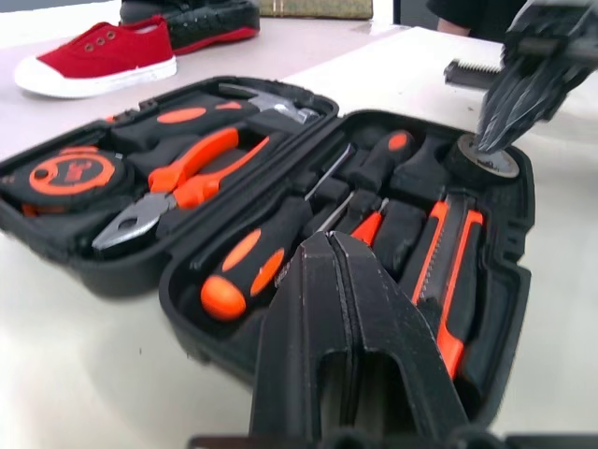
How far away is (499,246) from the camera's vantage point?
0.185 metres

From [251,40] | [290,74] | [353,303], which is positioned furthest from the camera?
[251,40]

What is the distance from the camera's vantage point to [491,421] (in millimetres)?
124

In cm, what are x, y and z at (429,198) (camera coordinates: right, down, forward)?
(8.1, -1.6, 22.6)

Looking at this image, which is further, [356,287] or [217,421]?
[217,421]

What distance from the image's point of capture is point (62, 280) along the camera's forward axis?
18.2 cm

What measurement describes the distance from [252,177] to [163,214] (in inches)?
2.11

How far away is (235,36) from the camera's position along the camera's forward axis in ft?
1.690

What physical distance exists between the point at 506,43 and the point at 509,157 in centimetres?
7.2

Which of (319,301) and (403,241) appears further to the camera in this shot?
(403,241)

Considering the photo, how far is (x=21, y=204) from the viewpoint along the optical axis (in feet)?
0.615

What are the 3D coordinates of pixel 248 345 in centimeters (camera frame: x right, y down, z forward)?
(-1.9, 4.7, 14.1)

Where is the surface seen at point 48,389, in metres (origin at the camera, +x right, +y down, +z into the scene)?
(-0.097, 0.065, 0.142)

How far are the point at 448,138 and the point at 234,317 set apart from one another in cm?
21.0

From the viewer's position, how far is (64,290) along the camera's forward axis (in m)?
0.178

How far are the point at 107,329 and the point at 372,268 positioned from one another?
138 mm

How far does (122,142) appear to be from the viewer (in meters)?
0.243

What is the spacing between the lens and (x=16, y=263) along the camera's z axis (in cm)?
19.1

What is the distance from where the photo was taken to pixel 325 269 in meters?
0.073

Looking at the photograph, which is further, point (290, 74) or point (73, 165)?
point (290, 74)

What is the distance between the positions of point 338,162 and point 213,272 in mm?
126

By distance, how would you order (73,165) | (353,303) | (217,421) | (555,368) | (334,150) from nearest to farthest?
1. (353,303)
2. (217,421)
3. (555,368)
4. (73,165)
5. (334,150)

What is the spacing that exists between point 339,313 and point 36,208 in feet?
0.609
